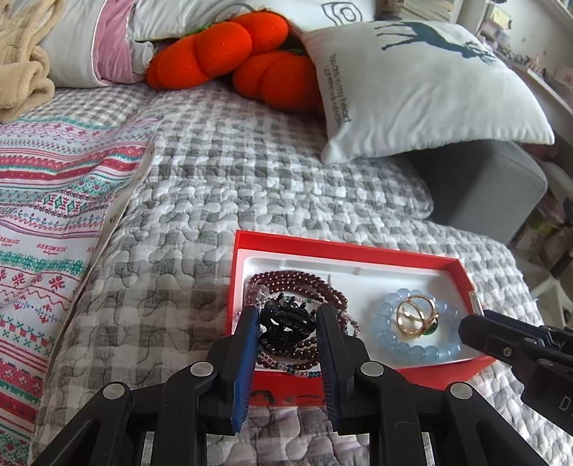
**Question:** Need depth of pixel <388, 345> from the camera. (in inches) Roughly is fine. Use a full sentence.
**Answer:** The camera depth at pixel <388, 345> is 6 in.

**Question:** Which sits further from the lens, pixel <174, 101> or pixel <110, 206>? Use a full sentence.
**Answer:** As for pixel <110, 206> and pixel <174, 101>, the farther away is pixel <174, 101>.

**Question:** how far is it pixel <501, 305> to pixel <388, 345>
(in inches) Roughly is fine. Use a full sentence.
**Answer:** The Euclidean distance from pixel <501, 305> to pixel <388, 345> measures 8 in.

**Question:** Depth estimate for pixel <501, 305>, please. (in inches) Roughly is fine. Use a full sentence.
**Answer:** Measured from the camera, pixel <501, 305> is 10 in away.

